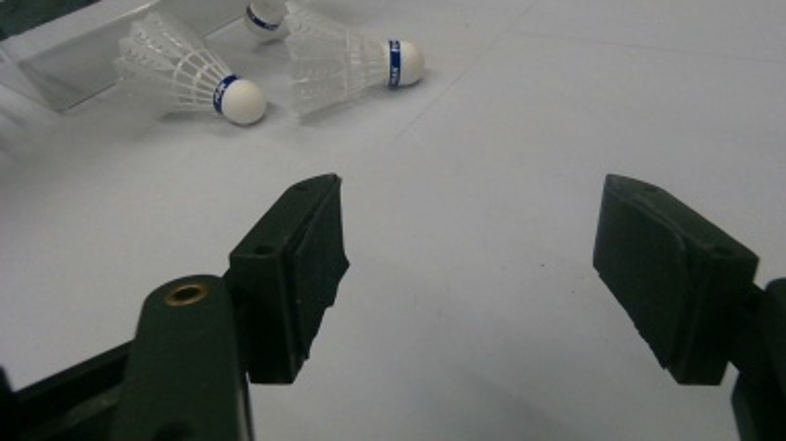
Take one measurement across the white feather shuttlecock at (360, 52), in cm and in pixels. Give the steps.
True size ≈ 7.3 cm
Edge pixels: (289, 59), (418, 48)
Apparent size = √((418 - 289)² + (59 - 48)²) = 129 px
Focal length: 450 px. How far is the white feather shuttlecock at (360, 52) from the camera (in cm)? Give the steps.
Depth = focal length × true size / apparent size = 450 × 7.3 / 129 = 25.5 cm
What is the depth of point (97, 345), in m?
0.164
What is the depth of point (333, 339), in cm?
15.3
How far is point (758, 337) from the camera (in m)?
0.064
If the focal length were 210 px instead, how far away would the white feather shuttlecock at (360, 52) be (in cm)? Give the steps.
Depth = focal length × true size / apparent size = 210 × 7.3 / 129 = 11.9 cm
